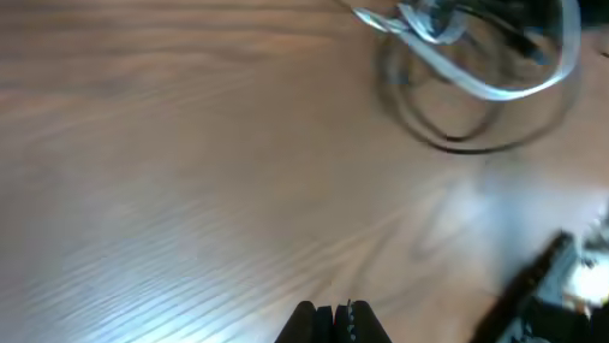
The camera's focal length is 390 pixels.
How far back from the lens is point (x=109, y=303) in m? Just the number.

0.233

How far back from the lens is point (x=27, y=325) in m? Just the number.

0.211

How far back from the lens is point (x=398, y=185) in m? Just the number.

0.380

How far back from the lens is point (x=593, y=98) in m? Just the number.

0.716

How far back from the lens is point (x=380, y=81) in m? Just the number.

0.364

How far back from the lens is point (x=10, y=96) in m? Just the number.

0.208

